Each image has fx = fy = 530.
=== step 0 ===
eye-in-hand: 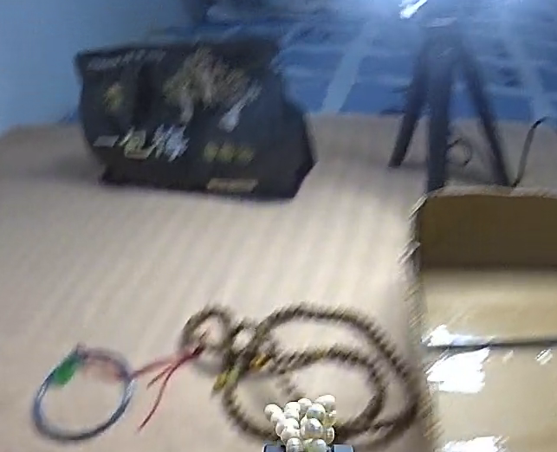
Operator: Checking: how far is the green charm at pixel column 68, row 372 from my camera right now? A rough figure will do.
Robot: Roughly 34 cm.
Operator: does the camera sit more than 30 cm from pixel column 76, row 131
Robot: yep
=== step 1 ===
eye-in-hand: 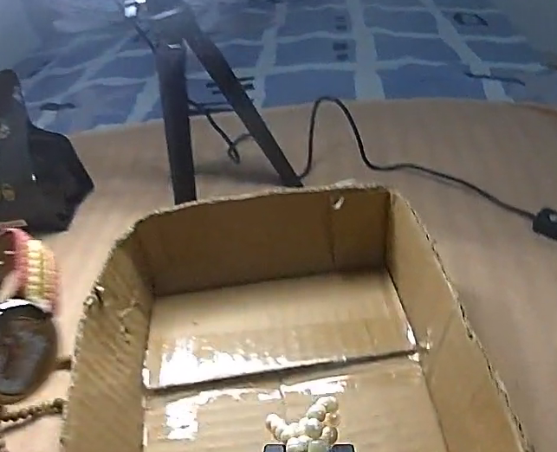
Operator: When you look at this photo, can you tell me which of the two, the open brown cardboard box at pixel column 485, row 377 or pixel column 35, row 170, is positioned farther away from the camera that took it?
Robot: pixel column 35, row 170
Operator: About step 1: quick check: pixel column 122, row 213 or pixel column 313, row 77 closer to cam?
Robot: It looks like pixel column 122, row 213 is nearer.
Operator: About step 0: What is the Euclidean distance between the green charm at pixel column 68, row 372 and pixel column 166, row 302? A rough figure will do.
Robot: Roughly 9 cm.
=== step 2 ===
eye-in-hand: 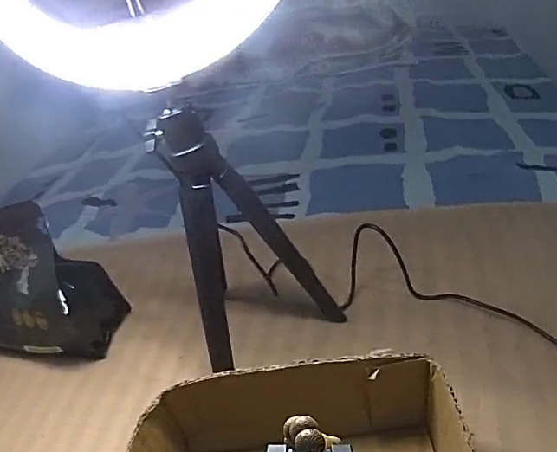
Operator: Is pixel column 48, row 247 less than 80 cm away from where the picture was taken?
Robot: yep
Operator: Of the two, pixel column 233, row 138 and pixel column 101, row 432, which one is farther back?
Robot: It would be pixel column 233, row 138.
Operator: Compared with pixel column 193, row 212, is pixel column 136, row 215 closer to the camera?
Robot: nope
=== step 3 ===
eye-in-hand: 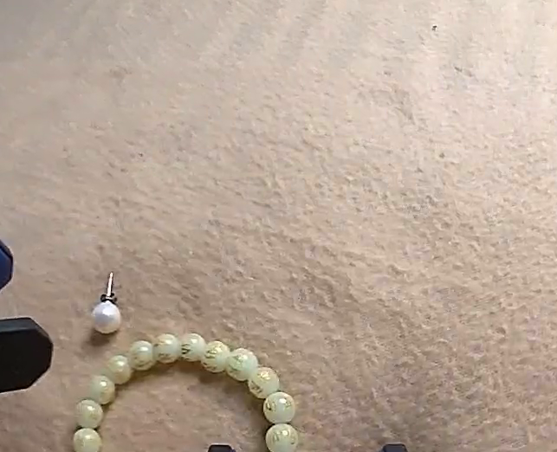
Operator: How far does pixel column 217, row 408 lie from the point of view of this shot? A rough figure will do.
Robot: 13 cm from the camera.
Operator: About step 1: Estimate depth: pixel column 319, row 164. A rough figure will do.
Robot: About 47 cm from the camera.
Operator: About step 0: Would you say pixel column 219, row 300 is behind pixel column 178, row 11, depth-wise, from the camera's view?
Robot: nope
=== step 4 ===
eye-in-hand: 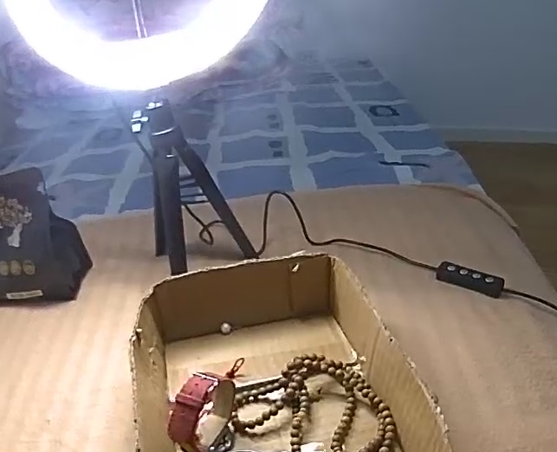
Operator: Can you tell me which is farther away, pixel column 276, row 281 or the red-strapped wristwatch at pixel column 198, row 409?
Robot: I think pixel column 276, row 281.
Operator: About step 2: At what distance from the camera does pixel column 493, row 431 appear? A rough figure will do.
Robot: Approximately 29 cm.
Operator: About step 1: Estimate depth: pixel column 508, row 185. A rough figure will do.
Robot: It's roughly 41 cm from the lens.
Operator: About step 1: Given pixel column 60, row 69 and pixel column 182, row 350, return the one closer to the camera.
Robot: Looks like pixel column 182, row 350.
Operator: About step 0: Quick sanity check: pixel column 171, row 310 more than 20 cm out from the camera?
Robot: yep
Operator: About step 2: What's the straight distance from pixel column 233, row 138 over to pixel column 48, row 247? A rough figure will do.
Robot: Best guess: 49 cm.
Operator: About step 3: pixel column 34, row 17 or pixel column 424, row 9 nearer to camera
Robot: Pixel column 424, row 9, I think.
